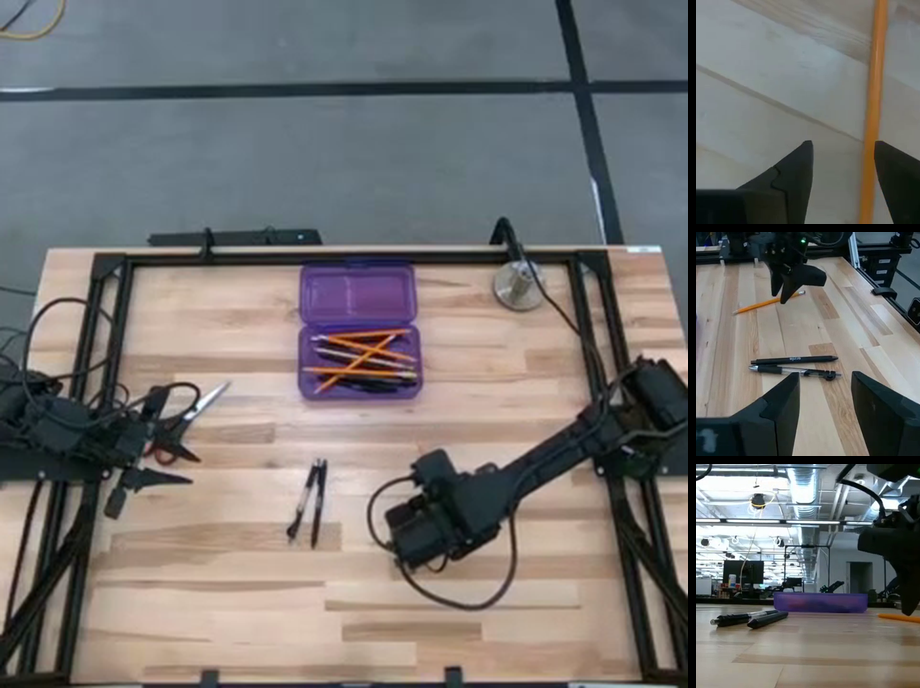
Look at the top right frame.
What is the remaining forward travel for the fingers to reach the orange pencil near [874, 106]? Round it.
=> Close to 1 in.
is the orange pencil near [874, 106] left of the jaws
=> No
